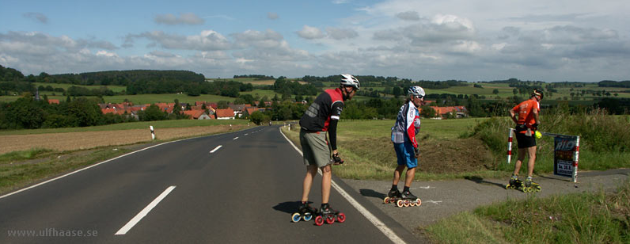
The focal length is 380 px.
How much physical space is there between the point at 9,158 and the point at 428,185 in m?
14.5

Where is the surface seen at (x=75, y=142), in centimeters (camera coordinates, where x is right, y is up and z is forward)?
(-1993, -175, 3164)

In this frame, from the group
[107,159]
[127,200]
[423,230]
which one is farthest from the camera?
[107,159]

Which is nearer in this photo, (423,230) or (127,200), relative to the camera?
(423,230)

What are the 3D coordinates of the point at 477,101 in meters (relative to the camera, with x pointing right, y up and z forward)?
(22.87, 2.95, 53.44)

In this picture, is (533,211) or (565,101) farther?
(565,101)

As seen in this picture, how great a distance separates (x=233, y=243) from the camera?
162 inches

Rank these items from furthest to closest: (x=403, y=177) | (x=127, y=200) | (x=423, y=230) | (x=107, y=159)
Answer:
1. (x=107, y=159)
2. (x=403, y=177)
3. (x=127, y=200)
4. (x=423, y=230)

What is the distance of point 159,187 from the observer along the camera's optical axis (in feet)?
23.8

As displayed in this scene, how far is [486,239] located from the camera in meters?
4.07

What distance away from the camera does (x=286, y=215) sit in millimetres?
5238

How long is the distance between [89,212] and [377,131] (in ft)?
132

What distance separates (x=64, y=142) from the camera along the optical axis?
34440mm

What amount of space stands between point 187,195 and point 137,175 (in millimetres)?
2935

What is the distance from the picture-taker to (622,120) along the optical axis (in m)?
11.8

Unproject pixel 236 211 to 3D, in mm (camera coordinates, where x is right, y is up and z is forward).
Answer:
(-1130, -1290, 5457)

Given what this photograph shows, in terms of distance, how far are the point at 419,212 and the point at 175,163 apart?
7685mm

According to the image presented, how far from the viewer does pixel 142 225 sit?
4.74 meters

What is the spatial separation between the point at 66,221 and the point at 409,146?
485 cm

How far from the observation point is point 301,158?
39.5ft

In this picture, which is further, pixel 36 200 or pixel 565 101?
pixel 565 101

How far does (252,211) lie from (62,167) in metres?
7.52

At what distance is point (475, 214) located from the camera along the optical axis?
202 inches
